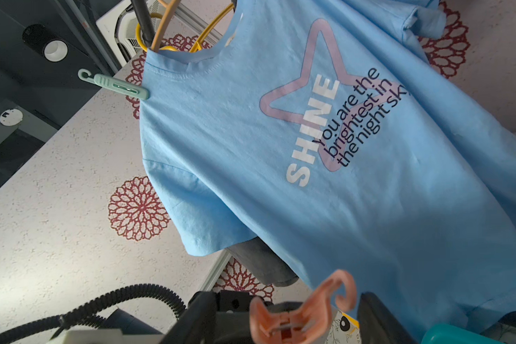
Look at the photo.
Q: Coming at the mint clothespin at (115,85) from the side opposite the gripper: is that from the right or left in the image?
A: Left.
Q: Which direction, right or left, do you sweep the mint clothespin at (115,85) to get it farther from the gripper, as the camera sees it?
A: Left.
